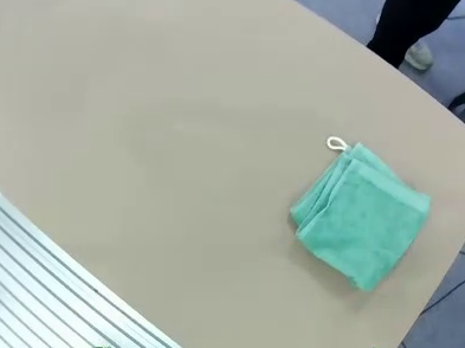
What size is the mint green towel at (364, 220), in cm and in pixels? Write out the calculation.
Actual size ≈ 17.5 cm
Edge pixels: (316, 182), (405, 252)
Apparent size = √((405 - 316)² + (252 - 182)²) = 113 px
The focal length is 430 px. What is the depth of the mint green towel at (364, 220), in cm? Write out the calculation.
Depth = focal length × actual size / apparent size = 430 × 17.5 / 113 = 66.6 cm
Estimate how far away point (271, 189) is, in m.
0.668
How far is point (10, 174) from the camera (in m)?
0.662
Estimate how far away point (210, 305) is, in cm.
64.7
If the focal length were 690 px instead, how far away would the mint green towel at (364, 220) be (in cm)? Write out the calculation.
Depth = focal length × actual size / apparent size = 690 × 17.5 / 113 = 106.9 cm
